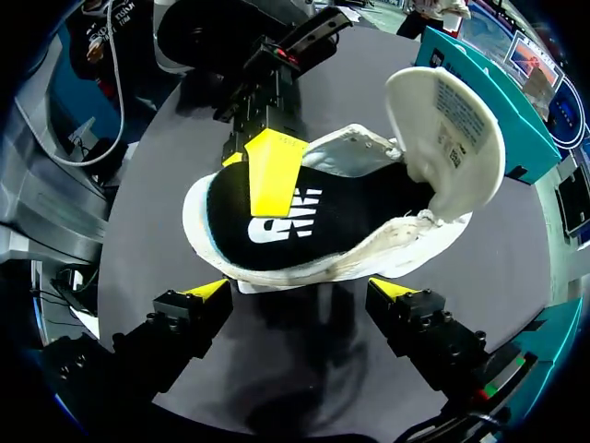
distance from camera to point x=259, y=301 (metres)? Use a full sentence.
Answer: The z-distance from the camera to point x=259, y=301 is 0.179 m.
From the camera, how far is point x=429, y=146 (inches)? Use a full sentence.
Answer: Along the camera's viewing axis, point x=429, y=146 is 3.7 in out.
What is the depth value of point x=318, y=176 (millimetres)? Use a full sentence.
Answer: Point x=318, y=176 lies at roughly 144 mm from the camera.
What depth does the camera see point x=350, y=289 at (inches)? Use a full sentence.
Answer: Along the camera's viewing axis, point x=350, y=289 is 7.1 in out.
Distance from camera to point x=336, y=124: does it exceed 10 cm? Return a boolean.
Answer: true
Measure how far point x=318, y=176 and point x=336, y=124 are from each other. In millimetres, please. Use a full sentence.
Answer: The straight-line distance between point x=318, y=176 and point x=336, y=124 is 157 mm.
